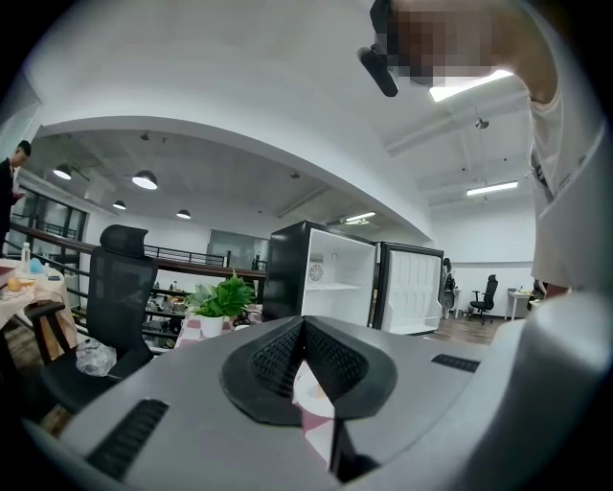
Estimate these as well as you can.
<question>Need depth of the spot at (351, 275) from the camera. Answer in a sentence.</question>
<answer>The range from the camera to the spot at (351, 275) is 71.3 centimetres.</answer>
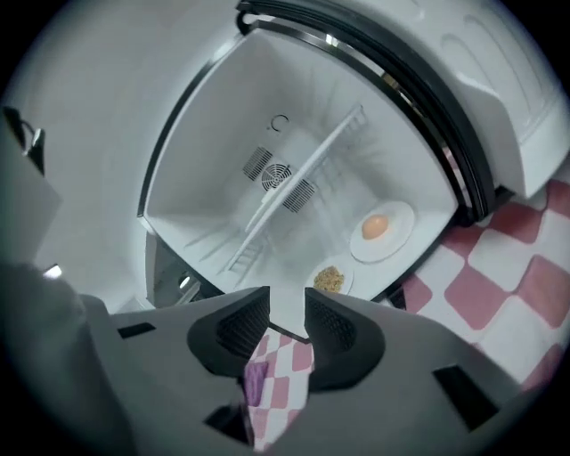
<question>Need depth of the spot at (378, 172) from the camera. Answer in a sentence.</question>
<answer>The range from the camera to the spot at (378, 172) is 25.6 centimetres.</answer>
